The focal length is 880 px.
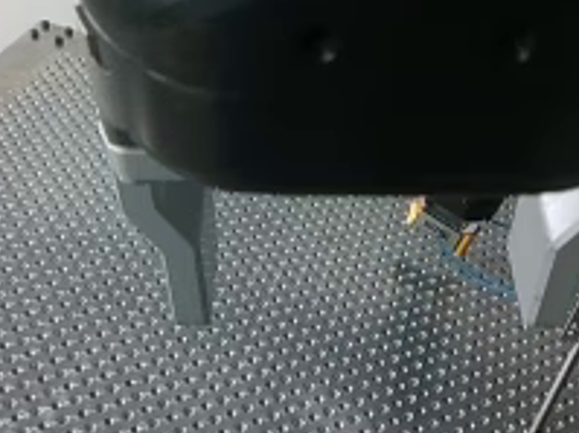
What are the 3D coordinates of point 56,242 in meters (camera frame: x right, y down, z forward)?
(-0.204, 0.023, 0.779)

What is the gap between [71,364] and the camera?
26.28 inches

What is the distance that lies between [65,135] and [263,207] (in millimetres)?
223

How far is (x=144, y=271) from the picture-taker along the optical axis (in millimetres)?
768

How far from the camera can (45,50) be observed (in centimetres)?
105.6

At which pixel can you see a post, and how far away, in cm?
(562, 370), 64.7 cm

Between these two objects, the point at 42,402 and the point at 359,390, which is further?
the point at 359,390

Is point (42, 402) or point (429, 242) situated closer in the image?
point (42, 402)

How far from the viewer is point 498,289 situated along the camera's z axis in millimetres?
838

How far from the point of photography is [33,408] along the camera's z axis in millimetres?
627

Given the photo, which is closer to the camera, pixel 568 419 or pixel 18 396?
pixel 18 396

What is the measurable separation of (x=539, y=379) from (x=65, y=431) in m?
0.393

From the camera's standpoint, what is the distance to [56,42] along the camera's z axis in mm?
1080

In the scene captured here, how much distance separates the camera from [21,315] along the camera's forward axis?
0.701 m

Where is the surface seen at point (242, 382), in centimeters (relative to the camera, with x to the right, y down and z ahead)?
(-3.6, 12.9, 68.4)

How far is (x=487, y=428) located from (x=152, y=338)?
0.903ft

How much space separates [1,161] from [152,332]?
27.0 centimetres

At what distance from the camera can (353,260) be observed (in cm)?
83.8
